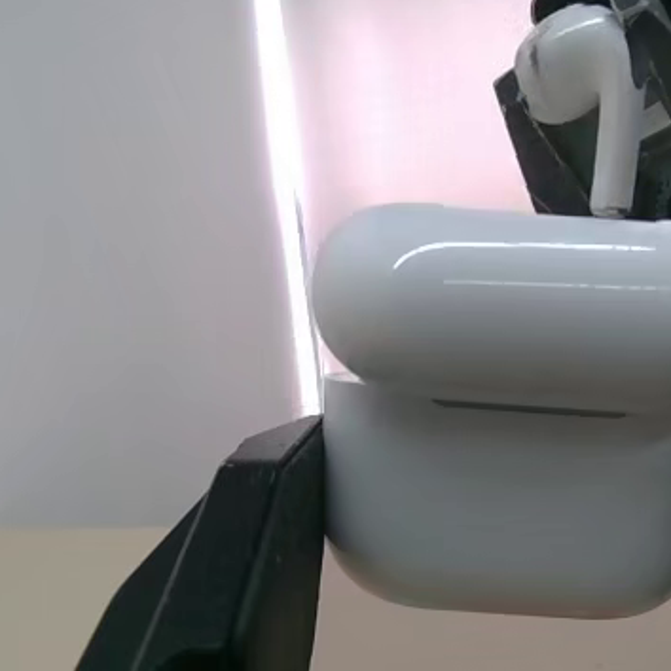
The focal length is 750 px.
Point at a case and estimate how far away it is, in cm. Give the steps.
Pixel: (531, 429)
Edges: (518, 613), (547, 216)
Size in the image = √((547 − 518)² + (613 − 216)²) = 398 px
Physical size ≈ 4.8 cm
Distance = focal length × physical size ÷ size in the image = 750 × 4.8 ÷ 398 = 9.0 cm
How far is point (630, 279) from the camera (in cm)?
7.6
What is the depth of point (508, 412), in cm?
8.8
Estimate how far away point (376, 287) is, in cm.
7.7
